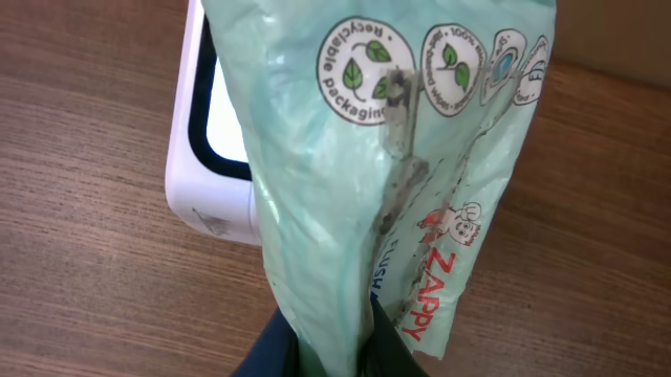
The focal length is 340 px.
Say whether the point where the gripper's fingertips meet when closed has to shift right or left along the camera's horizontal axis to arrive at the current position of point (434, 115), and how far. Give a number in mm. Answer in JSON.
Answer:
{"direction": "right", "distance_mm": 19}

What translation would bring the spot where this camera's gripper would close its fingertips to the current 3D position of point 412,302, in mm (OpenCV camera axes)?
(27, 4, 19)

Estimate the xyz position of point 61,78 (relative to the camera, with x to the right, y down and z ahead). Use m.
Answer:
(-0.159, -0.064, 0.198)

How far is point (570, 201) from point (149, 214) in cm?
25.3

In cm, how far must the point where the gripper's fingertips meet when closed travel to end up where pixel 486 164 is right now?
6.2

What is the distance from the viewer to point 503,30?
0.246 ft

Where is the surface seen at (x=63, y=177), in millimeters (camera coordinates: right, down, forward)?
(-149, -6, 187)

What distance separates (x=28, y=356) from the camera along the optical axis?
0.169 meters

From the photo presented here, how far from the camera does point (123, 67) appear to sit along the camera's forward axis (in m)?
0.202

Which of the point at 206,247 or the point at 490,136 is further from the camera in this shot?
the point at 206,247

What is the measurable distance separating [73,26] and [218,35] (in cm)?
20.3

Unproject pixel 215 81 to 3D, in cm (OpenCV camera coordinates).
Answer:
(-4.5, -4.1, 13.1)

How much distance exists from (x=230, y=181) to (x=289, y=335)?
0.253 ft

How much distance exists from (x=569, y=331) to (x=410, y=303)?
14.7 centimetres

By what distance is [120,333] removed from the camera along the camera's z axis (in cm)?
17.4

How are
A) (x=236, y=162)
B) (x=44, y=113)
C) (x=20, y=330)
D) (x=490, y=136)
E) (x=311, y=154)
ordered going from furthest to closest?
1. (x=44, y=113)
2. (x=20, y=330)
3. (x=236, y=162)
4. (x=490, y=136)
5. (x=311, y=154)

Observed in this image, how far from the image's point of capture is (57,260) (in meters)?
0.178

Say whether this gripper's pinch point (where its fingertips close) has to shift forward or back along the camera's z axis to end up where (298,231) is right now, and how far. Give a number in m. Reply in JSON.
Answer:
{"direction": "back", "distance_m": 0.032}

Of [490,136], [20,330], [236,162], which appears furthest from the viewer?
[20,330]

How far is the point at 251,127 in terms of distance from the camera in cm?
6.4

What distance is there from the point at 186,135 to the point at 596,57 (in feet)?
0.828

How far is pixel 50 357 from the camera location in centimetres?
16.9

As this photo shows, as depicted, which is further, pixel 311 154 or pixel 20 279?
pixel 20 279

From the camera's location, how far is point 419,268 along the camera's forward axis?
4.29 inches

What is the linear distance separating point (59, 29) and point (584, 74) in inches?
13.32

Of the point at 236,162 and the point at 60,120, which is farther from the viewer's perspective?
the point at 60,120

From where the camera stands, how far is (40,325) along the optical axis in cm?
17.2
